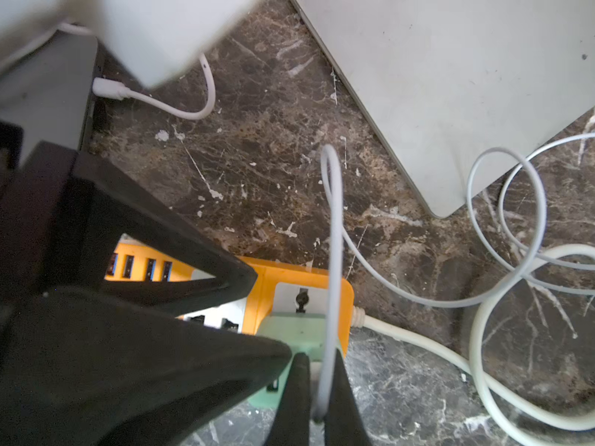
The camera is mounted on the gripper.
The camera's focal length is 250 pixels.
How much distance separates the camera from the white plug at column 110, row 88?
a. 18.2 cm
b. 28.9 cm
a
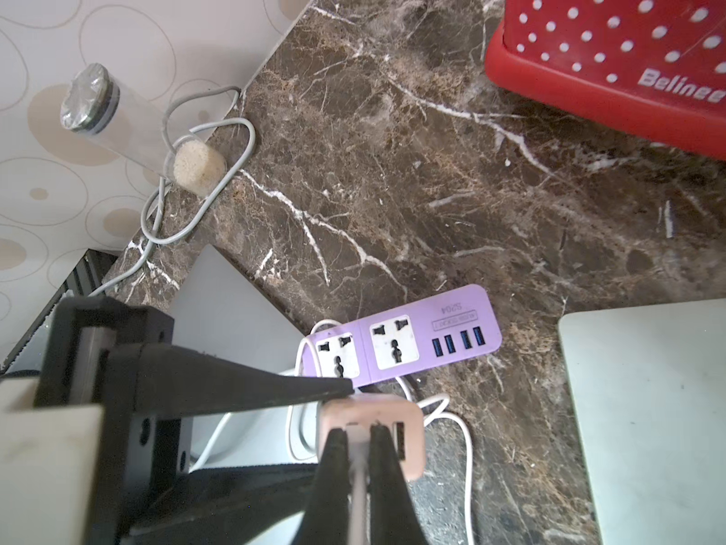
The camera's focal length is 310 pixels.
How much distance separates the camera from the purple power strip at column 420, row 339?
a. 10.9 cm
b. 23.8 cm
b
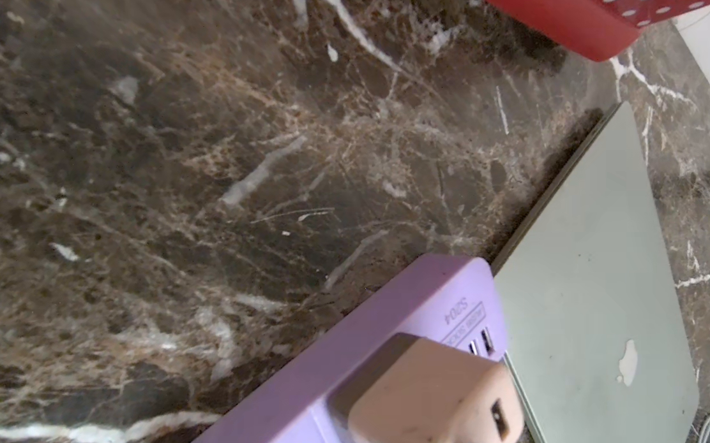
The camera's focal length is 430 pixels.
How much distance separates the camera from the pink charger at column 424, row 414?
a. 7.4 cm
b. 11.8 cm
b
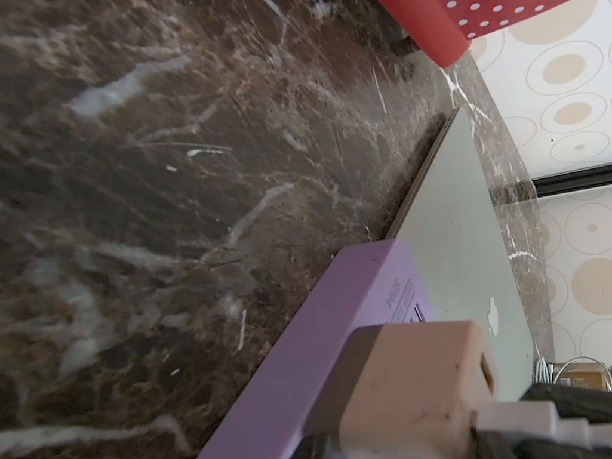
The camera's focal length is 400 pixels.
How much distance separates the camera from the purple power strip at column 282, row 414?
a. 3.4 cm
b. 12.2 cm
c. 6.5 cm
b
